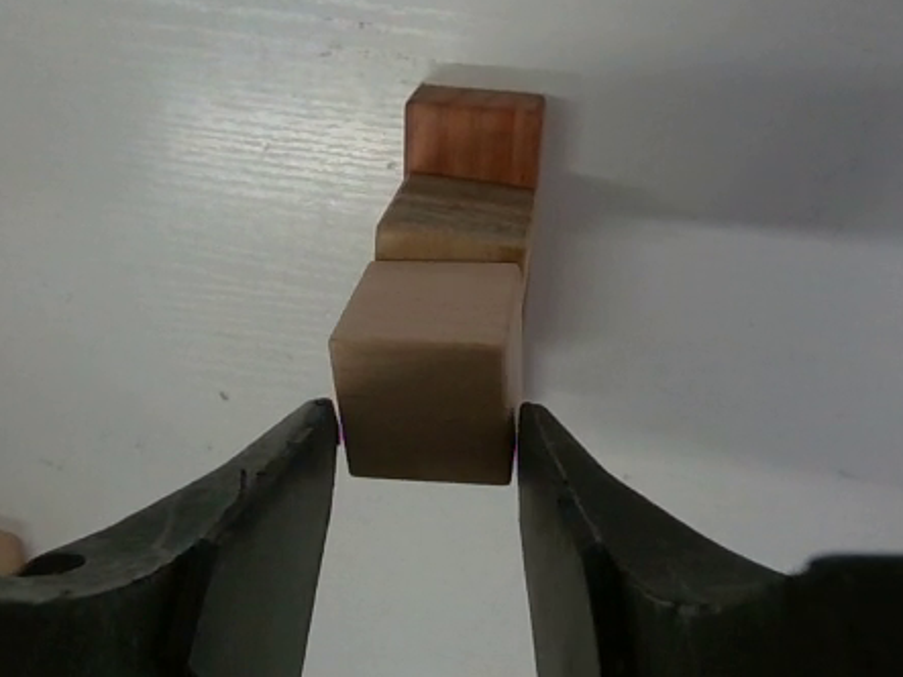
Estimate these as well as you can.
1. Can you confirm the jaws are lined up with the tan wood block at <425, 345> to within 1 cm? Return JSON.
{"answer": false}
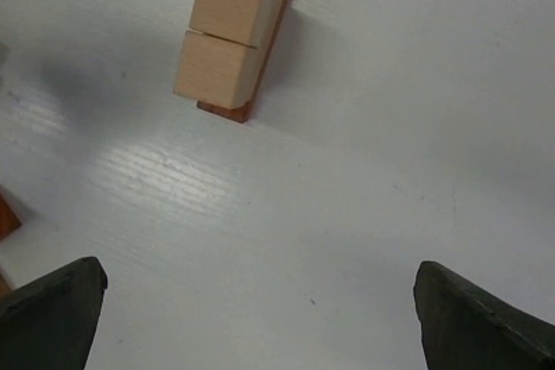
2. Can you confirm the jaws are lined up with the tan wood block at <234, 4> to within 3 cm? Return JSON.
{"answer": true}
